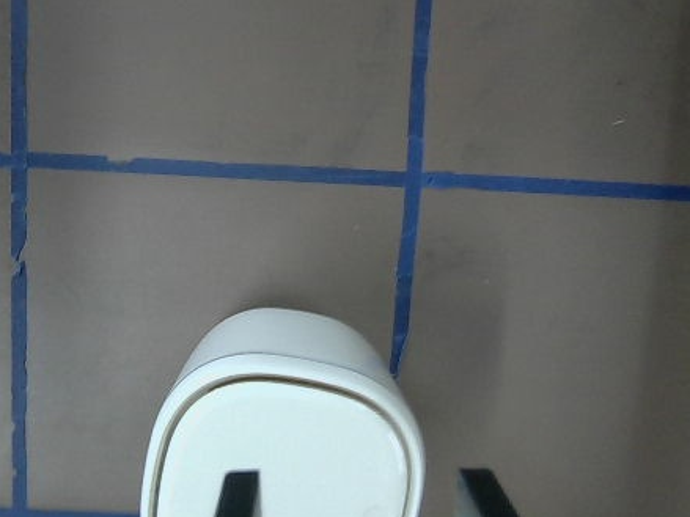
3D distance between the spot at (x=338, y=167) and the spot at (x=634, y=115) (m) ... 0.185
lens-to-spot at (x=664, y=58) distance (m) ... 0.450
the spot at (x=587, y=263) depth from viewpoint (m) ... 0.470
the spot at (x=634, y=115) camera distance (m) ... 0.455
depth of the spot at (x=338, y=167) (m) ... 0.449
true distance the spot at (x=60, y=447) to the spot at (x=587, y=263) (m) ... 0.361
